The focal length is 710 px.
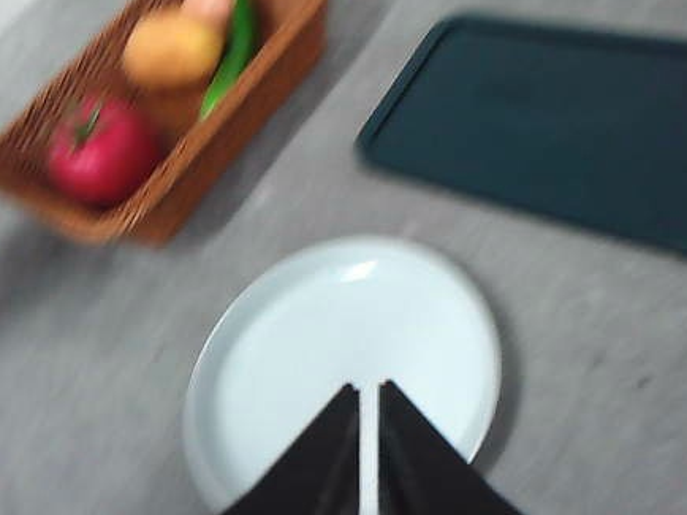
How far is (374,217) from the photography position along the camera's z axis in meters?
0.484

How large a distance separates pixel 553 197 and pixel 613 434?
149 mm

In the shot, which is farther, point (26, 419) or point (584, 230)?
point (26, 419)

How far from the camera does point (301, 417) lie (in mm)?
420

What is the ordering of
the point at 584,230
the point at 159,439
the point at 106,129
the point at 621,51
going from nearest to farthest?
1. the point at 584,230
2. the point at 159,439
3. the point at 621,51
4. the point at 106,129

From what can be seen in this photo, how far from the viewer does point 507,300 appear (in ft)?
1.365

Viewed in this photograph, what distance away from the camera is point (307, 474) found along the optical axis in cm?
9.0

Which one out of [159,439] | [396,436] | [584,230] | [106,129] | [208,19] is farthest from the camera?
[208,19]

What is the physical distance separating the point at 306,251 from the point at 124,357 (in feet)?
0.487

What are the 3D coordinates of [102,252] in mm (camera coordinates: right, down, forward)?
(-187, -4, 563)

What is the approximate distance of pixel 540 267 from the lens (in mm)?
420

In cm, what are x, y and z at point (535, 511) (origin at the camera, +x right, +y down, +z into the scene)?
(9.4, 12.4, 35.1)

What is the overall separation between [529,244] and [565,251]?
0.022 m

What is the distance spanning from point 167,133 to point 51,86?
99 millimetres

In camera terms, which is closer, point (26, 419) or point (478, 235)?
point (478, 235)

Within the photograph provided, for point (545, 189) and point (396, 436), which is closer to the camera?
point (396, 436)

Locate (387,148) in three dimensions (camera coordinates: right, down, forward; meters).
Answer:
(0.031, -0.079, 0.508)

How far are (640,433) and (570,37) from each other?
28.8 centimetres

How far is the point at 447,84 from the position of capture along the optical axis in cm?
52.2

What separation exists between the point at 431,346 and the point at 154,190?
213mm

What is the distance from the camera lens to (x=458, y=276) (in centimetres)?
41.9

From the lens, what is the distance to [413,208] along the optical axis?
1.560 feet

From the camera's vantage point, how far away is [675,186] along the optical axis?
411 millimetres
